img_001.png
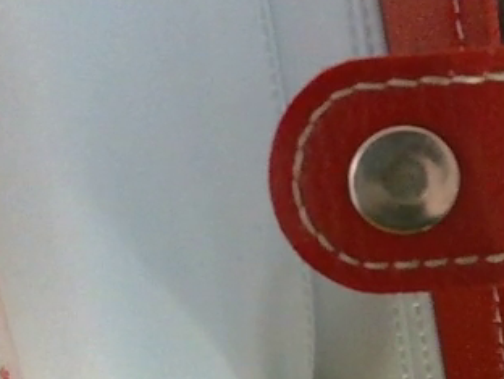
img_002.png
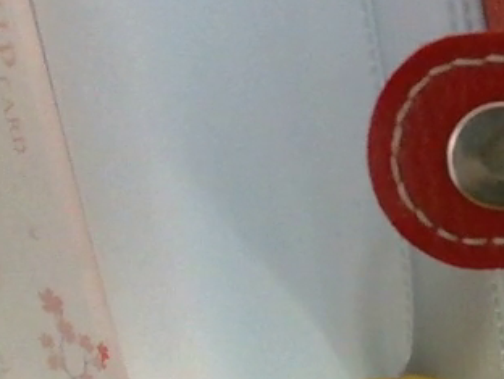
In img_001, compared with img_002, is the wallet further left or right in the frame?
left
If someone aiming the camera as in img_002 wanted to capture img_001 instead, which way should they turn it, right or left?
right
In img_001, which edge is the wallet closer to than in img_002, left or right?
left
